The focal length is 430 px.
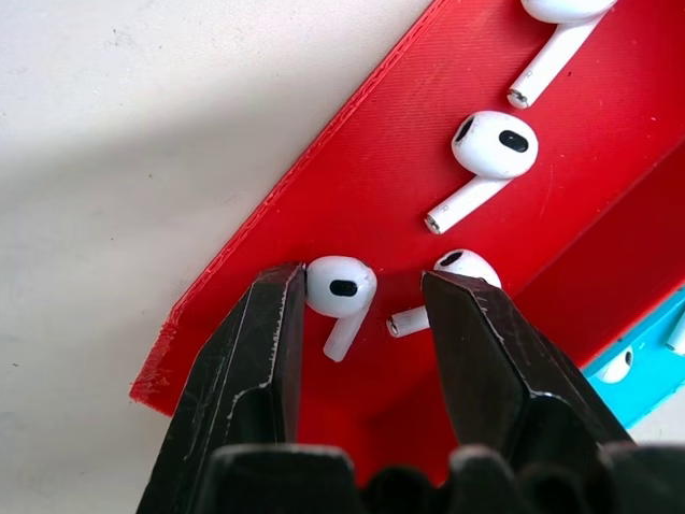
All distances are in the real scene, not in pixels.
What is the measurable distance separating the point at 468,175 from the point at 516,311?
0.037 meters

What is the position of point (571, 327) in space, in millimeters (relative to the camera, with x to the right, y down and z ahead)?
(54, 17, 101)

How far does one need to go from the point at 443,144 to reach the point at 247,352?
65mm

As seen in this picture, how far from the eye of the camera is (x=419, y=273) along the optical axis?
112mm

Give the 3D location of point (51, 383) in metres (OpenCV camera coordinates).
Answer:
(-0.079, 0.034, 0.113)

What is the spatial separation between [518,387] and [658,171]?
0.081 meters

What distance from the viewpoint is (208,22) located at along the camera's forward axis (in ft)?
0.286

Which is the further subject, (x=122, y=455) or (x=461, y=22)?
(x=122, y=455)

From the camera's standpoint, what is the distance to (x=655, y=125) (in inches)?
4.15

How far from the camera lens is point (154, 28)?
8.6 cm

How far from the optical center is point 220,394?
6.2 cm

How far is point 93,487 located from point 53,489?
0.038 ft

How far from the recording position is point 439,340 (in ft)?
0.336

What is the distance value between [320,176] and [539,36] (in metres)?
0.057

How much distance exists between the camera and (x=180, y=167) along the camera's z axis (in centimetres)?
9.6

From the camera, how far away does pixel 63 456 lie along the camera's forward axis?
12.1 centimetres

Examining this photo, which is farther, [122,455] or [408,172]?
[122,455]

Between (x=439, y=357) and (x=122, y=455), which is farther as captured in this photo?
(x=122, y=455)

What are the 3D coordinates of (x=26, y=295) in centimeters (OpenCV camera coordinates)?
(-7.8, 0.9, 10.3)

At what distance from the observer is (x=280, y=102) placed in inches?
3.70

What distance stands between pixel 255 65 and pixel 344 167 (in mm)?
29
